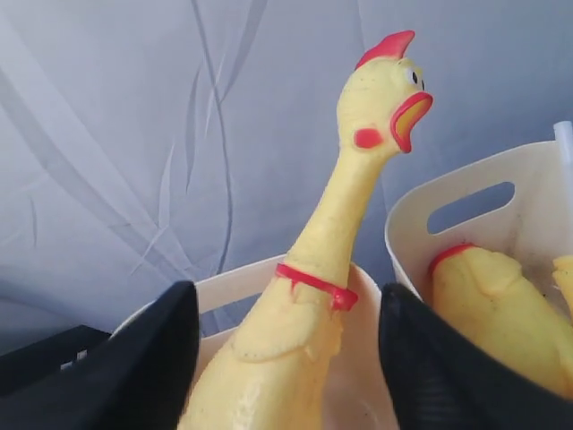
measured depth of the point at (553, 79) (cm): 47.9
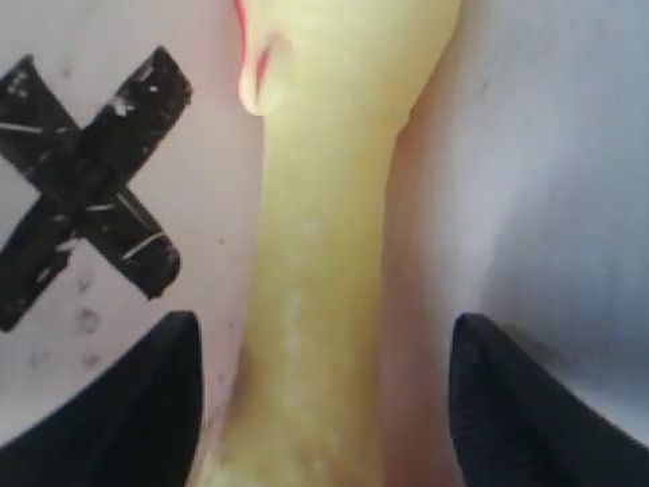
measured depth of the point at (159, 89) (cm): 13.8
